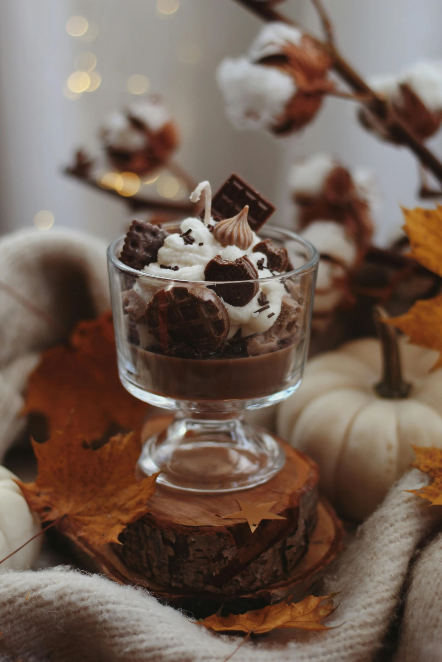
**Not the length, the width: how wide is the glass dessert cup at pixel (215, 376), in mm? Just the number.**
83

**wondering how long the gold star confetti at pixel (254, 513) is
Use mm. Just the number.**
28

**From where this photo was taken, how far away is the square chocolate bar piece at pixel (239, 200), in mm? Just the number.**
455

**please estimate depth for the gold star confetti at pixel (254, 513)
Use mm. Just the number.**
429

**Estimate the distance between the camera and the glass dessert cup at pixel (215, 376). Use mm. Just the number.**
421

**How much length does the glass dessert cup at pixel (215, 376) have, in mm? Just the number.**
125

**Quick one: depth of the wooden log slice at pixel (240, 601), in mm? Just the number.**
442

